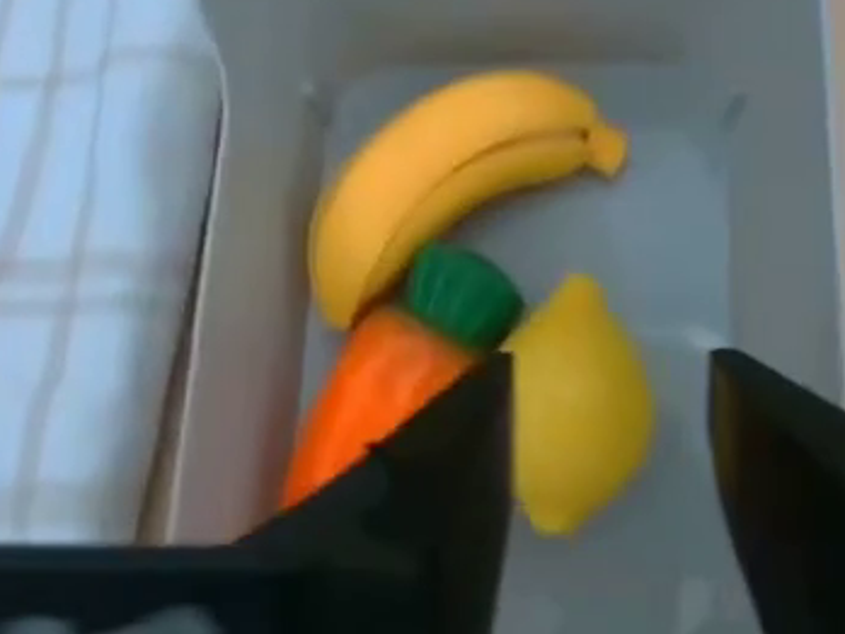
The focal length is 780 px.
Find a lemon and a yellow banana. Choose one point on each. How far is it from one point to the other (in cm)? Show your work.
Lemon: pixel (579, 402), depth ≈ 17.9 cm
Yellow banana: pixel (446, 173), depth ≈ 20.3 cm
Gap across the image ≈ 6.4 cm
Depth gap = 20.3 - 17.9 = 2.4 cm
Distance = sqrt(gap across the image^2 + depth gap^2) = sqrt(6.4^2 + 2.4^2) = 6.8 cm
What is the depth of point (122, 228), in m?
0.215
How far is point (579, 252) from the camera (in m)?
0.227
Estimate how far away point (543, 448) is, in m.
0.178
